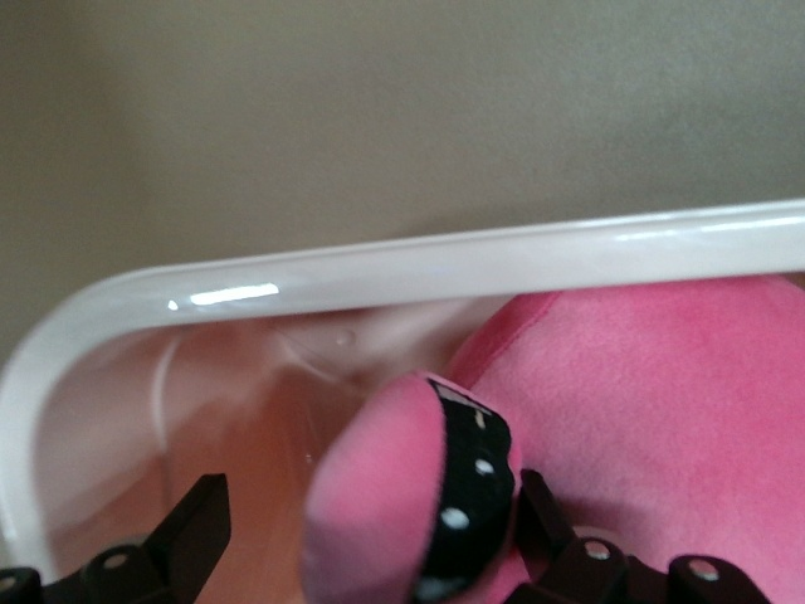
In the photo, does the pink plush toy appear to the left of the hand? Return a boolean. False
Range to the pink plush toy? Close to 15.1 cm.
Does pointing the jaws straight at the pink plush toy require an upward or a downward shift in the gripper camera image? Go up.
